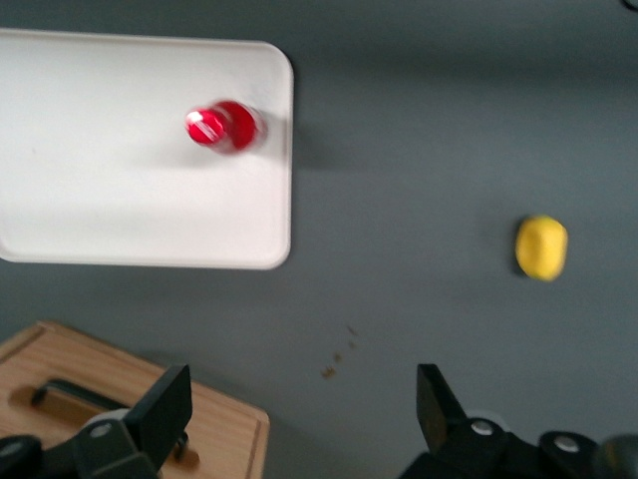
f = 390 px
depth from camera for the bottle
(Unit: inches) Digits only.

12.2

What's the distance to the tray at [120, 191] from the camera position? (Unit: inches) Digits only.

18.6

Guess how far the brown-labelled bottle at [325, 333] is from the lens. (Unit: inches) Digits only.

Can't see any brown-labelled bottle.

